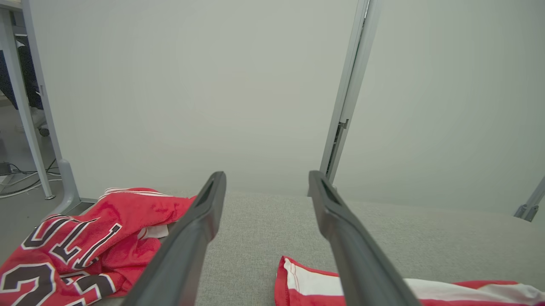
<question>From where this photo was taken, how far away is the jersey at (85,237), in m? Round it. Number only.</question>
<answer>0.21</answer>
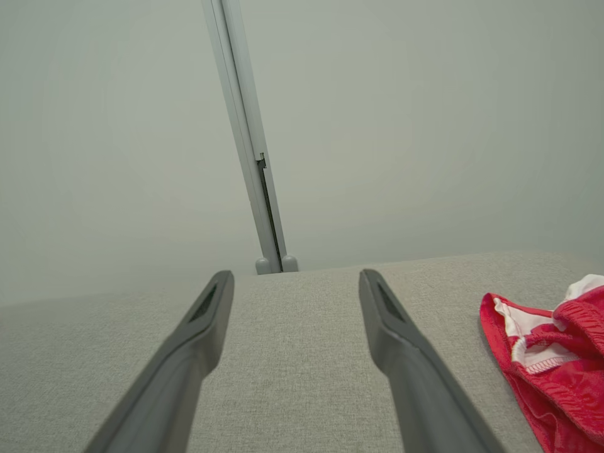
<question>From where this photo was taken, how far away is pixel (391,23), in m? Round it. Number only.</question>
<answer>0.61</answer>
